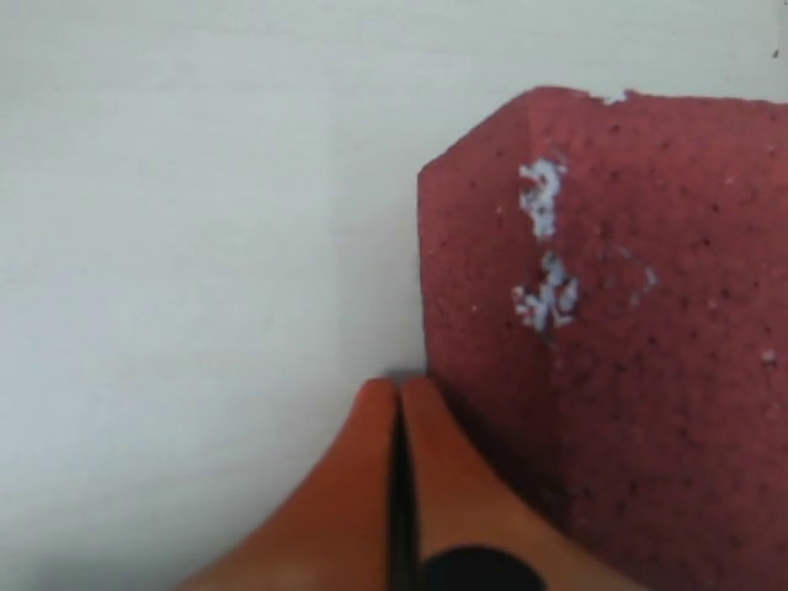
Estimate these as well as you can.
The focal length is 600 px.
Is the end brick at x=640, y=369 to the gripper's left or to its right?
right
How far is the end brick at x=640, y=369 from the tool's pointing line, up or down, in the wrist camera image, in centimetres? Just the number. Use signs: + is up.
2.9
